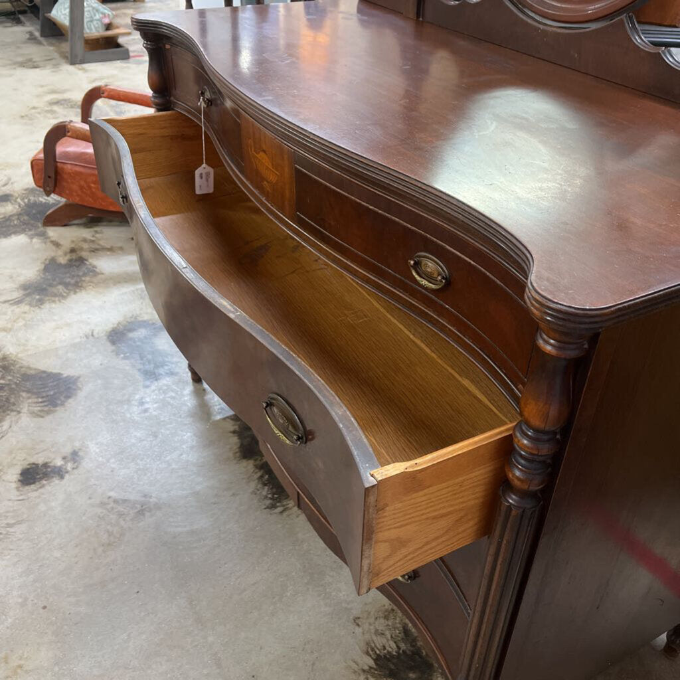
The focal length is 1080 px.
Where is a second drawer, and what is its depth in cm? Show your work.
Pixel: (312, 360)
Edges: (94, 122), (479, 537)
Span in the image = √((479 − 94)² + (537 − 122)²) = 566 px
Actual span ≈ 84.5 cm
Distance from the camera = focal length × actual span / span in the image = 1080 × 84.5 / 566 = 161.2 cm
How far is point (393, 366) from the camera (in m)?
1.71
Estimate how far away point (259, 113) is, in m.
1.58
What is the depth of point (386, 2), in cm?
201.7
